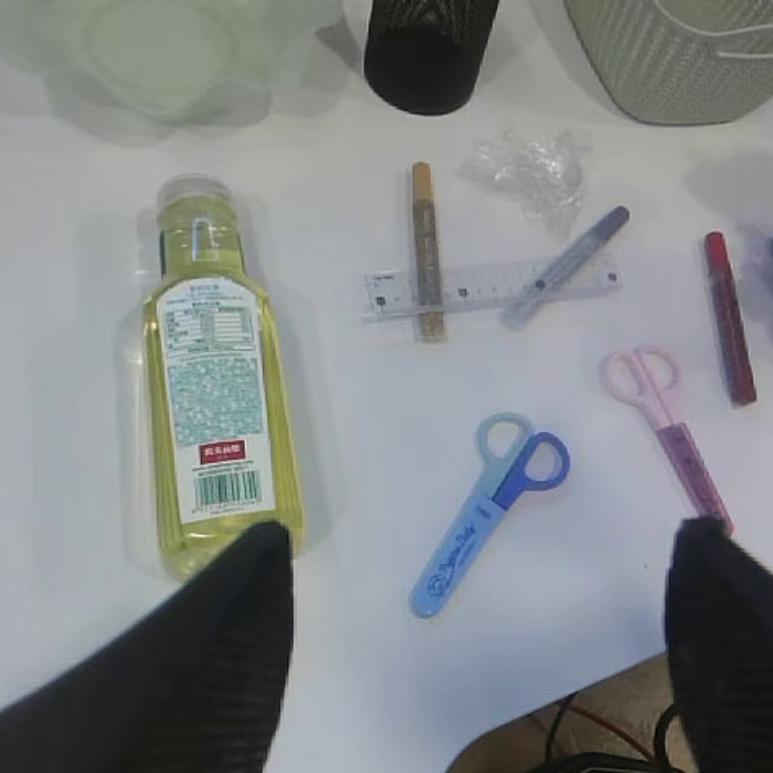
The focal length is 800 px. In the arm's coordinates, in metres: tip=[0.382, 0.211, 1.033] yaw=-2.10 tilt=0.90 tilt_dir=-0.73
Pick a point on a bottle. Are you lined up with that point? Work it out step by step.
Bottle: at (222, 436)
Where the gripper would land, going straight down: (318, 732)
Error right in the picture ≈ -0.056 m
Error up in the picture ≈ 0.108 m
Picture right, in the arm's axes = (cos(yaw), sin(yaw)) = (cos(-2.10), sin(-2.10)) = (-0.505, -0.863)
Picture up, in the arm's axes = (-sin(yaw), cos(yaw)) = (0.863, -0.505)
Move = error right × picture right + error up × picture up = -0.056 × (-0.505, -0.863) + 0.108 × (0.863, -0.505) = (0.121, -0.006) m
Target = tip + move = (0.382, 0.211) + (0.121, -0.006) = (0.503, 0.205) m
Length of the move = √(0.121² + (-0.006)²) = 0.121 m
Lined up (within 0.02 m)? 0.121 ≥ 0.02, so no
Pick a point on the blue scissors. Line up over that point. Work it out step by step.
Blue scissors: at (504, 480)
Where the gripper would land, going straight down: (318, 732)
Error right in the picture ≈ 0.085 m
Error up in the picture ≈ 0.123 m
Picture right, in the arm's axes = (cos(yaw), sin(yaw)) = (cos(-2.10), sin(-2.10)) = (-0.505, -0.863)
Picture up, in the arm's axes = (-sin(yaw), cos(yaw)) = (0.863, -0.505)
Move = error right × picture right + error up × picture up = 0.085 × (-0.505, -0.863) + 0.123 × (0.863, -0.505) = (0.063, -0.135) m
Target = tip + move = (0.382, 0.211) + (0.063, -0.135) = (0.445, 0.076) m
Length of the move = √(0.063² + (-0.135)²) = 0.149 m
Lined up to begin with (within 0.02 m)? 0.149 ≥ 0.02, so no
